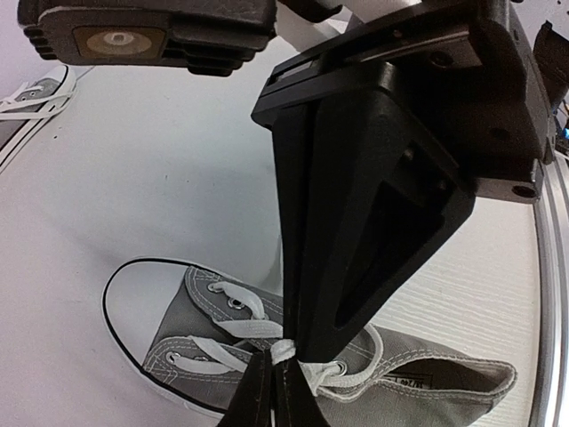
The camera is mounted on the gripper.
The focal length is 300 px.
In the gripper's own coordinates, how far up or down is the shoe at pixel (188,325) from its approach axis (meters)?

Down: 0.037 metres

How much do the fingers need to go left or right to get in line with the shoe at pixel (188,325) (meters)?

Left: 0.049 metres

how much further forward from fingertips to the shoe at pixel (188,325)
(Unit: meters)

~0.049 metres

